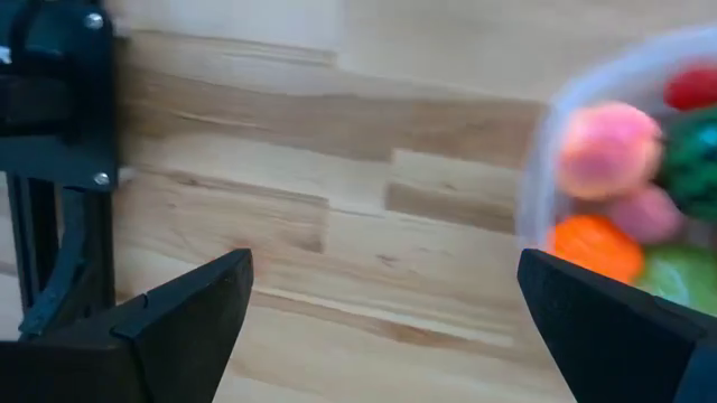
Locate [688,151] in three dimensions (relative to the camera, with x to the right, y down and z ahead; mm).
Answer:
(160, -26, 175)

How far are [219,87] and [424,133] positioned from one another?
148mm

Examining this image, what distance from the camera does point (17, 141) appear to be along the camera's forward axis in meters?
0.257

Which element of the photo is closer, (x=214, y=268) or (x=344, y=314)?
(x=214, y=268)

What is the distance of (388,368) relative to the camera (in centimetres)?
29.6

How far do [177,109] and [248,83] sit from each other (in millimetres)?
60

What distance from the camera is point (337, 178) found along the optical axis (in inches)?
10.23

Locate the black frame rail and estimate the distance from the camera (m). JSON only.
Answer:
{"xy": [56, 101], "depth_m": 0.234}

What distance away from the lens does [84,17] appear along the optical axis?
0.750ft

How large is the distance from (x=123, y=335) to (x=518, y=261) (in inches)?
9.65

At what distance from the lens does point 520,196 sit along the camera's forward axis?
24.2 centimetres

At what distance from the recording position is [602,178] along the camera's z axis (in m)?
0.187

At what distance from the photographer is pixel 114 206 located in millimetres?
298

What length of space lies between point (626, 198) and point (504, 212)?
0.072 metres

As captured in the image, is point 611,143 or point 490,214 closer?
point 611,143

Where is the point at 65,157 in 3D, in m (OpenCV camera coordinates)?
(-0.213, -0.035, 0.259)

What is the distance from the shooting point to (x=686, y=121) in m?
0.184

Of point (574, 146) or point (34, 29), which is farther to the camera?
point (34, 29)
